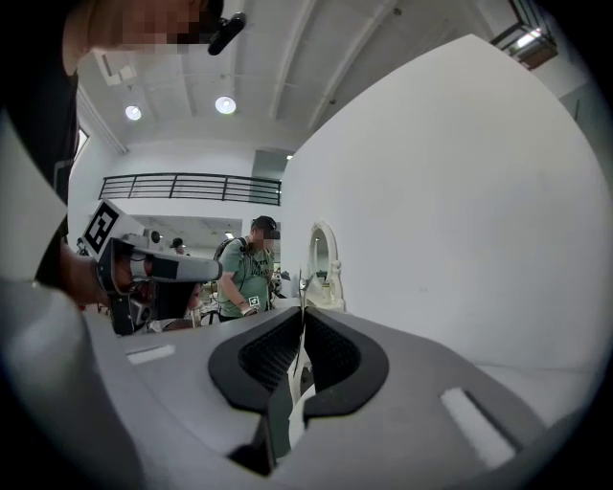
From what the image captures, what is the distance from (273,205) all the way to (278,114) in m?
3.279

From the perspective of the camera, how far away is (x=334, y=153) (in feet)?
3.918

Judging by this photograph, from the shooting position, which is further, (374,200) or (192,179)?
(192,179)

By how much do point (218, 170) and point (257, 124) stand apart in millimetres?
2099

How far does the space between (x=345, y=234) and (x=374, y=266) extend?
1.156 ft

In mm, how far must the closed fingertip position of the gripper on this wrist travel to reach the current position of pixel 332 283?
1013

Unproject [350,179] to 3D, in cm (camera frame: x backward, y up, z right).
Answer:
(-99.0, 45.2, 31.1)

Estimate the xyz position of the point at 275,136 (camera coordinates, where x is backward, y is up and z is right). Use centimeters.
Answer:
(-403.7, 340.5, -104.6)

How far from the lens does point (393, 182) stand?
2.108 ft

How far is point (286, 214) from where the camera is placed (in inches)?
116.00

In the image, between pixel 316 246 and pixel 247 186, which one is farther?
pixel 247 186

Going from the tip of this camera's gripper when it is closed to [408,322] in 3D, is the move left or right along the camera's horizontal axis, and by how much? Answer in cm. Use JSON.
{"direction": "right", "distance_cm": 45.7}

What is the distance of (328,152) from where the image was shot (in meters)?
1.316

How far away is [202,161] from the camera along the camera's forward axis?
3275 millimetres

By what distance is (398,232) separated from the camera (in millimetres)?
617

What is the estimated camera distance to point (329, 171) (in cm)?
128.7

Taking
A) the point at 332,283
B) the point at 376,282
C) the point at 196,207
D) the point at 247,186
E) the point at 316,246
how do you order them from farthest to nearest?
the point at 247,186
the point at 196,207
the point at 316,246
the point at 332,283
the point at 376,282

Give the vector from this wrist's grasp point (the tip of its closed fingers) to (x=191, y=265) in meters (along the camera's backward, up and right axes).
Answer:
(-0.020, 0.027, -0.115)

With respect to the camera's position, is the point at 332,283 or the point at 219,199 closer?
the point at 332,283

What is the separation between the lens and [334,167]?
1.193 meters

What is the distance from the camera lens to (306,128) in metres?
4.365

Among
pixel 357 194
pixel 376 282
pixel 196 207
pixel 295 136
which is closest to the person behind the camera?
pixel 376 282

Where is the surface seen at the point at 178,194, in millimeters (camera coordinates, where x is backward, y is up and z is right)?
(-2857, 1178, -3278)

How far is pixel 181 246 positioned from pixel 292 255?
193.9cm

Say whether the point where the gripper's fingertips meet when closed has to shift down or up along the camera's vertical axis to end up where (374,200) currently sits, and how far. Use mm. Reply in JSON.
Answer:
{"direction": "up", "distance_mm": 284}

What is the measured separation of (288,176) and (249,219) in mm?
1370

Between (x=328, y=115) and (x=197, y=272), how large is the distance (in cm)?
549.3
